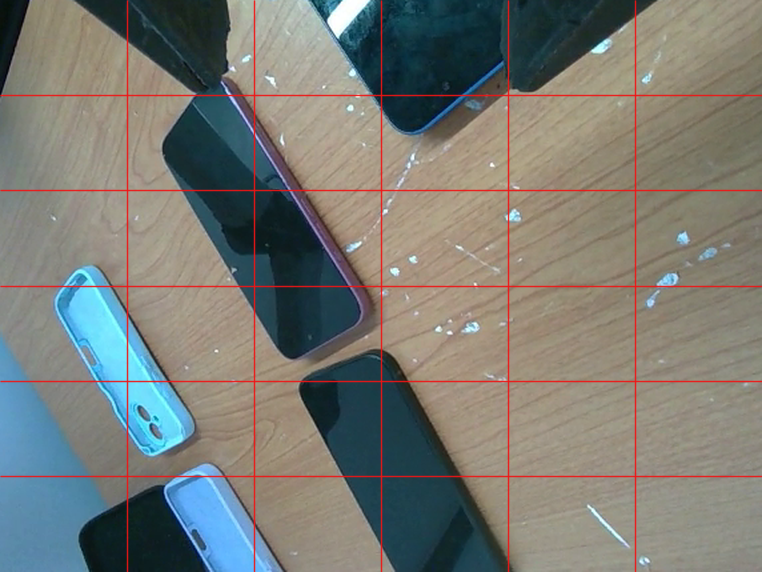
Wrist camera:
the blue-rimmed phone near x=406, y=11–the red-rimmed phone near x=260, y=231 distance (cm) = 13.3
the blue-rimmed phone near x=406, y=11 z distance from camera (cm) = 19.5
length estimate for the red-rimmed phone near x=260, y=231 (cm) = 14.7
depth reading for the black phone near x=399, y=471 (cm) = 27.6
